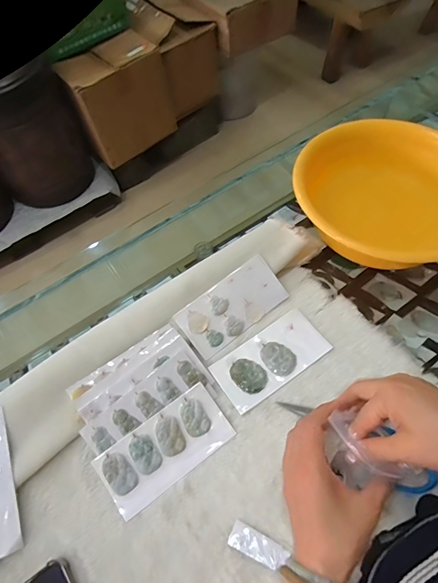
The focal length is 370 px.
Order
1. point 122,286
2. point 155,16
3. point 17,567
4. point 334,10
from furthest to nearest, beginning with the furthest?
point 334,10 > point 155,16 > point 122,286 > point 17,567

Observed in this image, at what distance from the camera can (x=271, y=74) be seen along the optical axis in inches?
87.59

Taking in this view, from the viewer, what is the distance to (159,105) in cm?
164.7

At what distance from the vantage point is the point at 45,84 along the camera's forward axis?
1.47 metres

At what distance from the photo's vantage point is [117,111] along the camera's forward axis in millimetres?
1565

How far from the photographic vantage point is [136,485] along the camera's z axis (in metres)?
0.43

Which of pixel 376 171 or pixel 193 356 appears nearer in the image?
pixel 193 356

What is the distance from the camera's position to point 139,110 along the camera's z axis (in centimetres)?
161.4

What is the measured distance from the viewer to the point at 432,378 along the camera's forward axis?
482 mm

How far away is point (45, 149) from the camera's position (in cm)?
155.8

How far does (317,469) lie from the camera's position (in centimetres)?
33.1

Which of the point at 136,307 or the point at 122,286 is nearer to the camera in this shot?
the point at 136,307

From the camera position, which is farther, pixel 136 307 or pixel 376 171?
pixel 376 171

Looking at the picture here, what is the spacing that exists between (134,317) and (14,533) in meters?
0.28

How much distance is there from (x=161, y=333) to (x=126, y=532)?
0.23m

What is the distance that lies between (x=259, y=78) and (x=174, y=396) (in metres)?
2.08

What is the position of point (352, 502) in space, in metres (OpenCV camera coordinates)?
(0.116, 0.183, 0.325)

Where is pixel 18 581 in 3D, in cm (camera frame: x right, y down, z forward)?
(-21.0, 30.4, 39.2)

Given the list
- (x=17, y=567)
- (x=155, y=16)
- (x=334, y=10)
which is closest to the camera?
(x=17, y=567)

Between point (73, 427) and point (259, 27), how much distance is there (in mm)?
1839

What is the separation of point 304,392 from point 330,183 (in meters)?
0.31

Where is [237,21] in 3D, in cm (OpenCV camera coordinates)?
(7.9, -114.5, 158.8)

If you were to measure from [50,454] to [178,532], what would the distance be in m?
0.18
